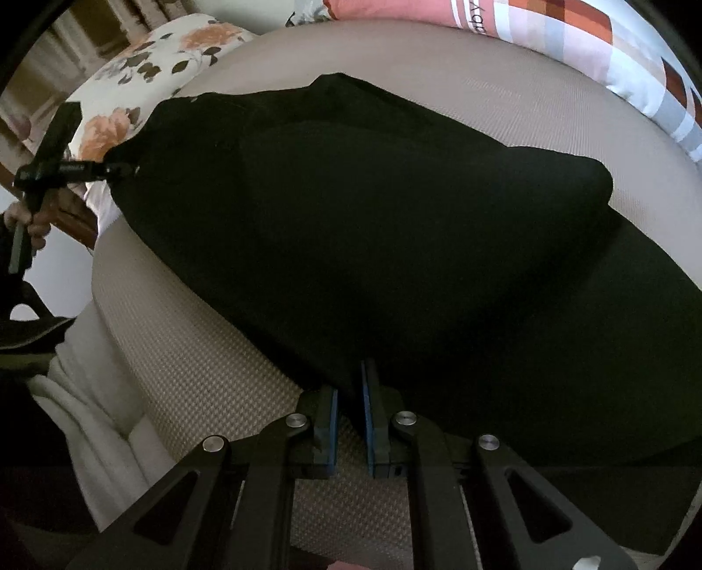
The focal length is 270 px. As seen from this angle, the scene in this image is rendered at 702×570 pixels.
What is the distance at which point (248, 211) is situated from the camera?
0.16 meters

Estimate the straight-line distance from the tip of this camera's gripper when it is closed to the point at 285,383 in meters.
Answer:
0.03

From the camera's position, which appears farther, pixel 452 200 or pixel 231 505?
pixel 452 200

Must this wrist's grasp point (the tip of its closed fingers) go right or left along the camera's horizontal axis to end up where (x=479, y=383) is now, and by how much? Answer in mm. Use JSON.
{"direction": "right", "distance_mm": 57}

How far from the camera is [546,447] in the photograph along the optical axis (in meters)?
0.09

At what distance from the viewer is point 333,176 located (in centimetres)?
15.4

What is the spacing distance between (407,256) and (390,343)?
0.04 meters

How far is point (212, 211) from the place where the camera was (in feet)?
0.55

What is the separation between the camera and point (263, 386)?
4.88 inches

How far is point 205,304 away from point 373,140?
15.4 centimetres

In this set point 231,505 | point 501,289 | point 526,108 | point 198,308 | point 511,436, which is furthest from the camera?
point 526,108

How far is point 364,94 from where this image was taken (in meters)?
0.18

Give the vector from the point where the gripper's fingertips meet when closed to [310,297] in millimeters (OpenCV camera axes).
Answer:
(-21, -36, 4)

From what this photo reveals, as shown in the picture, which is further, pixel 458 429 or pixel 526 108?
pixel 526 108

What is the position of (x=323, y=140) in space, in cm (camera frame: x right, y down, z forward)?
(-1.9, -11.2, 16.9)

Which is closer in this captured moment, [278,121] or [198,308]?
[198,308]

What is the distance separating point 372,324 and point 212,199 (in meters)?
0.15

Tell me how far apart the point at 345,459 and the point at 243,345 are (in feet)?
0.25

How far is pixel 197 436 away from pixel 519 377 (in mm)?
168

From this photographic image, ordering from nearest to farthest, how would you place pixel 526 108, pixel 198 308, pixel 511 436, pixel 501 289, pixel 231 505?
1. pixel 231 505
2. pixel 511 436
3. pixel 501 289
4. pixel 198 308
5. pixel 526 108

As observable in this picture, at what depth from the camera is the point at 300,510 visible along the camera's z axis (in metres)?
0.10

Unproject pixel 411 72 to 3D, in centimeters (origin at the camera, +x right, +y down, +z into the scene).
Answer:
(6.9, -25.1, 21.7)

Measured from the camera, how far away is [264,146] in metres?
0.18

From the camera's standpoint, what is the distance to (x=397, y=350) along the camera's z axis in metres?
0.12

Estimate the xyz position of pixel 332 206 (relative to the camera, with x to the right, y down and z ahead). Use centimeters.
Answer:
(-1.0, -5.1, 14.7)

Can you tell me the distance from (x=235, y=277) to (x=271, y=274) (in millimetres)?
24

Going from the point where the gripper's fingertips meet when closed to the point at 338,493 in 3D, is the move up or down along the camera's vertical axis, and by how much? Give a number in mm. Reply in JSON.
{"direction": "down", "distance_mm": 54}
